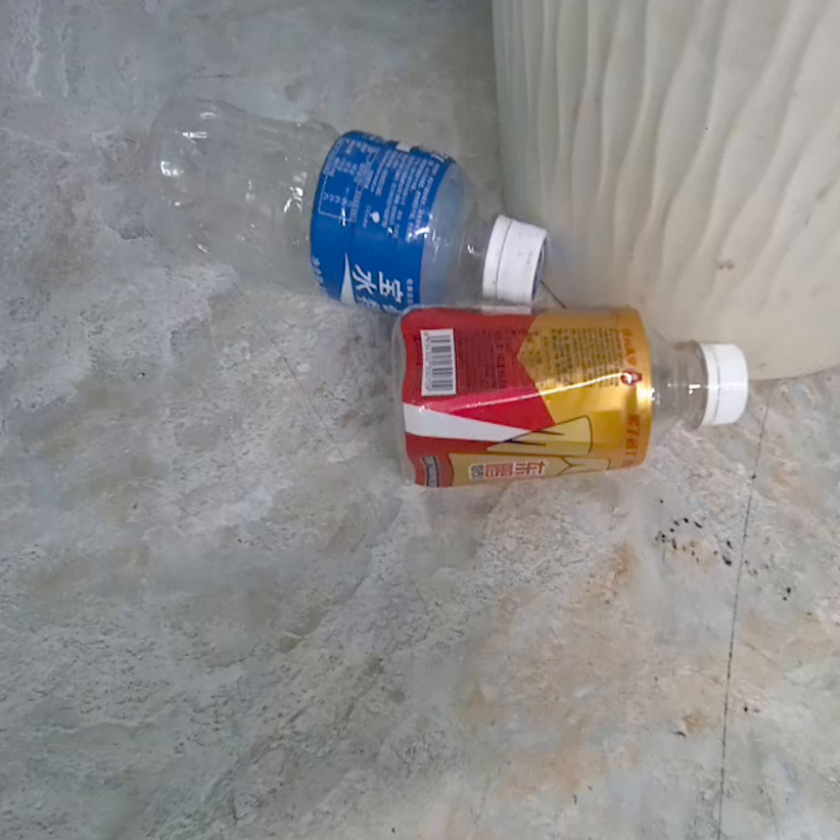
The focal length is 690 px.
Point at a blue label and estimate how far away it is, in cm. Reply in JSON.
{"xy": [377, 182], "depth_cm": 26.0}
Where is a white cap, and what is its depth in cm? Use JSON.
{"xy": [725, 357], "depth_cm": 26.1}
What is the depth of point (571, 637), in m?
0.27
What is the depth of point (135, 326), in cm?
30.9
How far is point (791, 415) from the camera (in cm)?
30.4
